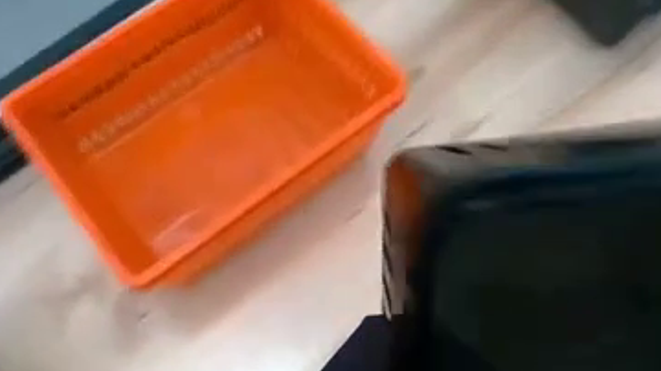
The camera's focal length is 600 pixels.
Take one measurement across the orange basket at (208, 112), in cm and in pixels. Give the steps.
Actual size ≈ 15.2 cm
Edge pixels: (71, 209), (339, 11)
Size in pixels = √((339 − 71)² + (209 − 11)²) = 333 px
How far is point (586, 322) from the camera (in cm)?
13.0
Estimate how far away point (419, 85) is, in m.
0.345
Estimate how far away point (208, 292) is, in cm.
30.2
